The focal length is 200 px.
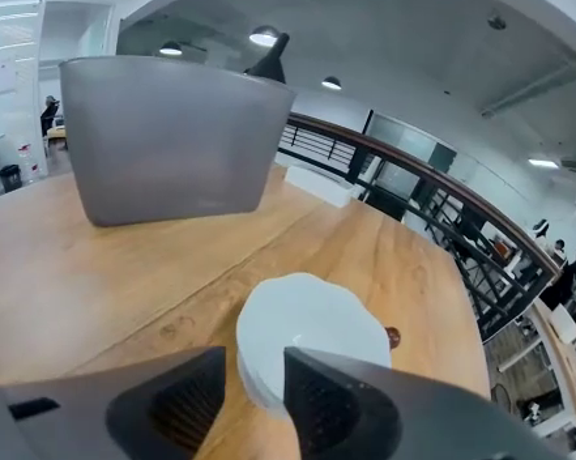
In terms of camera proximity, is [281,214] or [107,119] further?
[281,214]

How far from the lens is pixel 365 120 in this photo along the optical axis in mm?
5434

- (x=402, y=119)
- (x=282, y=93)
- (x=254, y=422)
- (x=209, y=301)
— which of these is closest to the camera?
(x=254, y=422)

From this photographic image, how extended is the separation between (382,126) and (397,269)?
6.434 meters

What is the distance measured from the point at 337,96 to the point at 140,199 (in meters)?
6.630

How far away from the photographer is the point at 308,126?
3.570ft

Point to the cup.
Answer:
(314,326)

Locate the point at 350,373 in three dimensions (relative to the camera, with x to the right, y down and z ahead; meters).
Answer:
(0.026, 0.054, 0.064)

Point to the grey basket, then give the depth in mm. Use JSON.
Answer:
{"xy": [174, 140], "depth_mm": 230}

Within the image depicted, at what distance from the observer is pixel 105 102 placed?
0.149 meters

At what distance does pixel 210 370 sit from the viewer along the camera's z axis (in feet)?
0.248

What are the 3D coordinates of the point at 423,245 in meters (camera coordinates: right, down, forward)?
(0.441, 0.040, 0.590)

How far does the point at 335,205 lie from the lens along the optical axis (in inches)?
23.34

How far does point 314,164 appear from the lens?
120.4 centimetres

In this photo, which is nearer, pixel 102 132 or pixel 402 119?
pixel 102 132

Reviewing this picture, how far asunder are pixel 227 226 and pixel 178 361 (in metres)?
0.278

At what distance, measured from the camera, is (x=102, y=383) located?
3.4 centimetres

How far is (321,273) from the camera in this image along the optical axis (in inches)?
11.91

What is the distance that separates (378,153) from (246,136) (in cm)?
90.6
